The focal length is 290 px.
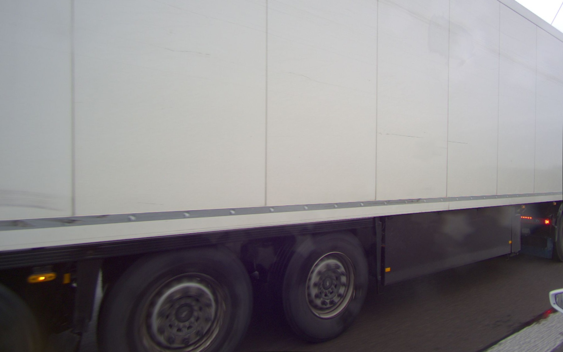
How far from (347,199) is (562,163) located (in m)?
5.26

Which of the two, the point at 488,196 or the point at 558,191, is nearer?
the point at 488,196

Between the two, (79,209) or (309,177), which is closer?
(79,209)

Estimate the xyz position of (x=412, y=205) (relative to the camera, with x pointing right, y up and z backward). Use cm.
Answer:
(139, -28, -312)

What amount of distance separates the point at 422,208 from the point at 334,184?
1162 mm

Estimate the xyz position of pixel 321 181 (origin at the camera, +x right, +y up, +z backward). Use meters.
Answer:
(0.32, -0.03, -2.46)

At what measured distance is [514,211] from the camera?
4.12 m

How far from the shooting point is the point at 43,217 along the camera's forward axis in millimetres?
1549

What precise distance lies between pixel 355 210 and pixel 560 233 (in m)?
5.32

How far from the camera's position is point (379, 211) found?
112 inches

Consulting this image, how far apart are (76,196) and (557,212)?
285 inches

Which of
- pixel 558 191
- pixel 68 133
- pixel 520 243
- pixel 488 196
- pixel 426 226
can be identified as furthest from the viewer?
pixel 558 191

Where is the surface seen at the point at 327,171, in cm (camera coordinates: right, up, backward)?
(38, 5, -250)

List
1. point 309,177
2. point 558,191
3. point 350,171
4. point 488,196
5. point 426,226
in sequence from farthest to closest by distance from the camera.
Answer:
point 558,191
point 488,196
point 426,226
point 350,171
point 309,177

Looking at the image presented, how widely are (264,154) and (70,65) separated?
4.20ft

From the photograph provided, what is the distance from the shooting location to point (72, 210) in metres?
1.63

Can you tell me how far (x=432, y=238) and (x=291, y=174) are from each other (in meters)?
1.81

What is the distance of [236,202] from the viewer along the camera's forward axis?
207 centimetres

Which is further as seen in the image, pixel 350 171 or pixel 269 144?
pixel 350 171

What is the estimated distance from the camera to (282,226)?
2.29 m

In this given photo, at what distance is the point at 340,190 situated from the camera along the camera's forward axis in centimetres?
266

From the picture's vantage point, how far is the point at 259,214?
2103mm

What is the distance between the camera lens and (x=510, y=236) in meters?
4.34
